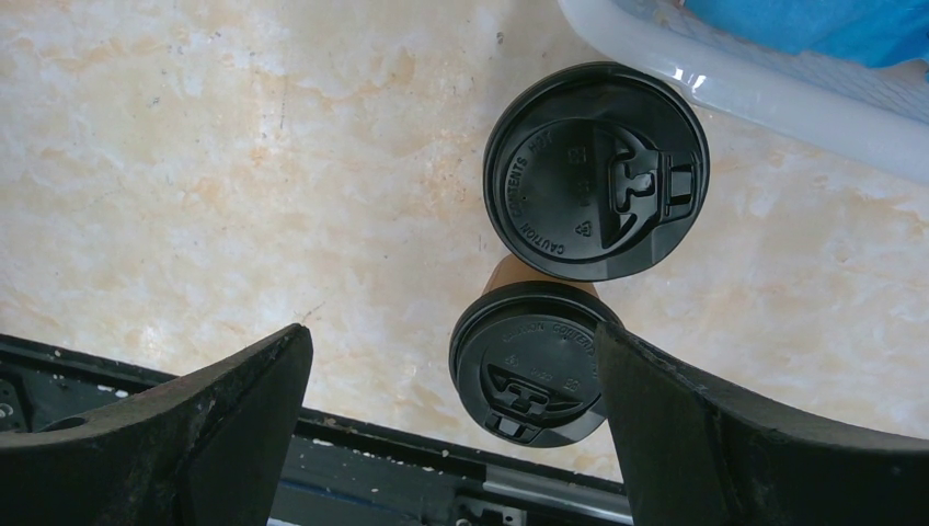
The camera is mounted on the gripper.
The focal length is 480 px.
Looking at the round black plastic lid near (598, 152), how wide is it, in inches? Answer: about 3.3 in
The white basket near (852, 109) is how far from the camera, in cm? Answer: about 15.6 cm
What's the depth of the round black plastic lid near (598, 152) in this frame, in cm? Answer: about 17.7 cm
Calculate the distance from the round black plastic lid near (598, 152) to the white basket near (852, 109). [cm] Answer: about 8.3 cm
